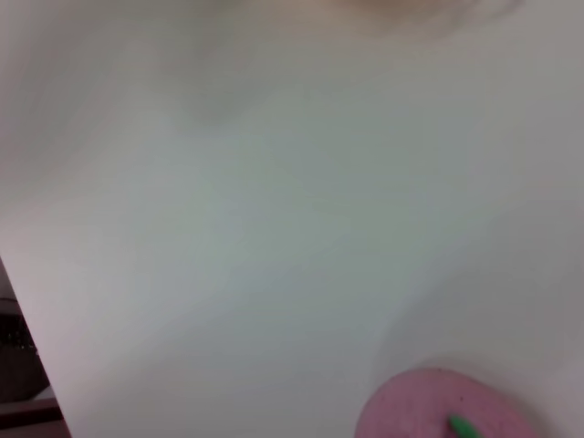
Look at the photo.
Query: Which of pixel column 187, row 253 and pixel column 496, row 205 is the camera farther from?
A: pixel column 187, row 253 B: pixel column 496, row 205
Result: A: pixel column 187, row 253
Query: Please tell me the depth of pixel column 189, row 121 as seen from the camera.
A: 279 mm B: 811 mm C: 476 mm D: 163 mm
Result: A: 279 mm
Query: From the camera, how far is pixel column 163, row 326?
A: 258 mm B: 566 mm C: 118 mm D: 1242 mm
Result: A: 258 mm
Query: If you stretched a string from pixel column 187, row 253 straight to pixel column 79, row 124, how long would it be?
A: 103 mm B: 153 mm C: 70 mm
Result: A: 103 mm
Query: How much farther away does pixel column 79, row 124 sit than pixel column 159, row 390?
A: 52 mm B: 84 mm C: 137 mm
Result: A: 52 mm
